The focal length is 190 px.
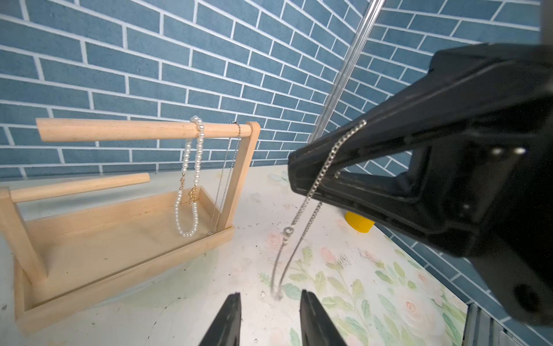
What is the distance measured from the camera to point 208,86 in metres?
0.51

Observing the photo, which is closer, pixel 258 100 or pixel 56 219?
pixel 56 219

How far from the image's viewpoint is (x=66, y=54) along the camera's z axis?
1.069ft

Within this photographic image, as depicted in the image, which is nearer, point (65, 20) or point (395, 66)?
point (65, 20)

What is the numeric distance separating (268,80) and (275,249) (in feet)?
1.55

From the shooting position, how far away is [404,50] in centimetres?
62.9

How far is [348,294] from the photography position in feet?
1.41

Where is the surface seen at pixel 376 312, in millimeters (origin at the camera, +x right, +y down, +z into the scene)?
(230, 258, 419)

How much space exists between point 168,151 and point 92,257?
0.30 meters

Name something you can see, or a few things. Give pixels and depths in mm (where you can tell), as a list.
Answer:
- pearl string [200,141]
- desk [344,270]: 485 mm
- necklace [287,230]

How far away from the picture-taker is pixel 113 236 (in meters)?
0.35

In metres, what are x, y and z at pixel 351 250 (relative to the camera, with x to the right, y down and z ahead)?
(0.230, 0.173, 0.549)

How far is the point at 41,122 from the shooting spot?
133 millimetres

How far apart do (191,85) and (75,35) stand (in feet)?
0.67

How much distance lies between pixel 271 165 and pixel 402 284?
1.911ft

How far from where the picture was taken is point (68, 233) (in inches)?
12.82

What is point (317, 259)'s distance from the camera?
1.566ft

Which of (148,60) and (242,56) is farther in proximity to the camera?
(242,56)
